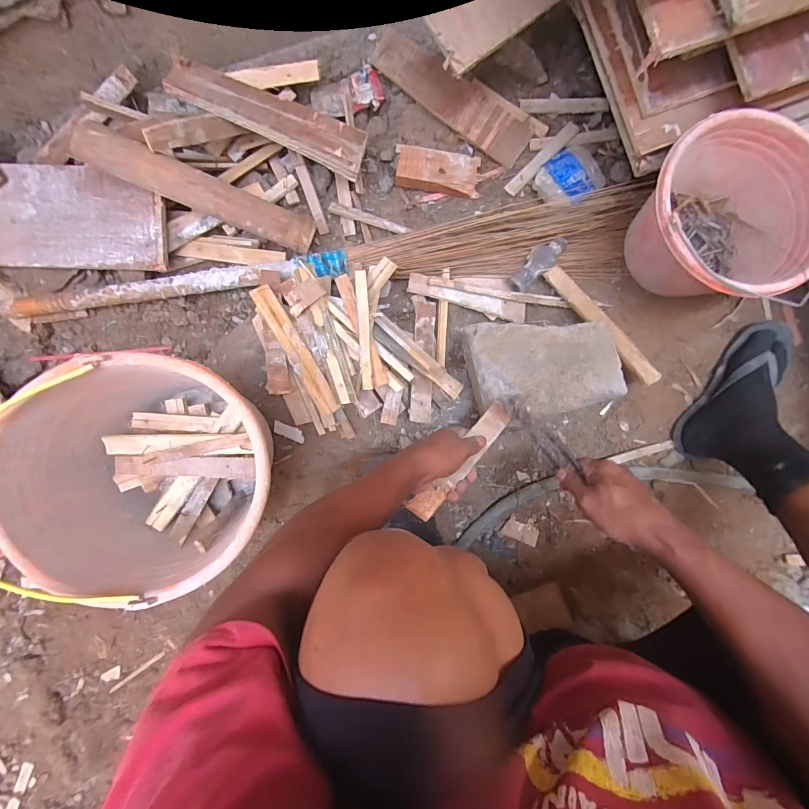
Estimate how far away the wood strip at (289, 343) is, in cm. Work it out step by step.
Endpoints: (257, 287), (335, 412)
Actual span ≈ 23.6 cm
Span in the image = √((335 - 257)² + (412 - 287)²) = 147 px
Focal length ≈ 390 px
Depth = focal length · actual span / span in the image = 390 · 23.6 / 147 = 62.6 cm
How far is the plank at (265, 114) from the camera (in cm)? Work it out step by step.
Endpoints: (172, 66), (363, 159)
Actual span ≈ 34.6 cm
Span in the image = √((363 - 172)² + (159 - 66)²) = 212 px
Depth = focal length · actual span / span in the image = 390 · 34.6 / 212 = 63.7 cm
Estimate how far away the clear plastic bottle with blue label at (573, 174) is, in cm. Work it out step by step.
Endpoints: (536, 192), (595, 162)
Actual span ≈ 12.0 cm
Span in the image = √((595 - 536)² + (192 - 162)²) = 66 px
Depth = focal length · actual span / span in the image = 390 · 12.0 / 66 = 70.9 cm
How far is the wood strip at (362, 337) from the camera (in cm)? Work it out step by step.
Endpoints: (360, 270), (368, 390)
Actual span ≈ 18.1 cm
Span in the image = √((368 - 360)² + (390 - 270)²) = 120 px
Depth = focal length · actual span / span in the image = 390 · 18.1 / 120 = 58.8 cm
